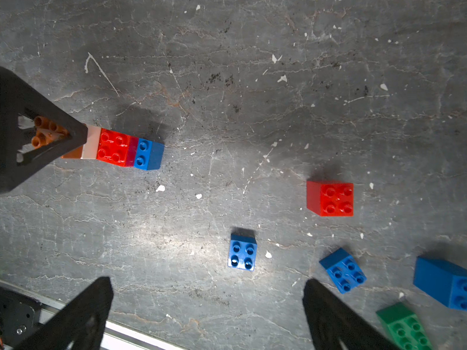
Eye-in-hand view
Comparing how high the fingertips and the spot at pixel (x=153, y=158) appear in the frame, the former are lower.
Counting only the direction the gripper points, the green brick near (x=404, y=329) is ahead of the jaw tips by 6.3 centimetres.
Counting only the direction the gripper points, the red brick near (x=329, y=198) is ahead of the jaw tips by 10.7 centimetres.
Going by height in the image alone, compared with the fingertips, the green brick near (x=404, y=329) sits lower.
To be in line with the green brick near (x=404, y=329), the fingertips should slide 21.4 centimetres to the right.
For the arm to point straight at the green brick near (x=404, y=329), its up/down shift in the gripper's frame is 15.1 centimetres down.
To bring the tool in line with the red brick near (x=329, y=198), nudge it right.
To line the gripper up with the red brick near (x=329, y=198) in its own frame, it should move 12.0 centimetres to the right and 2.1 centimetres down.
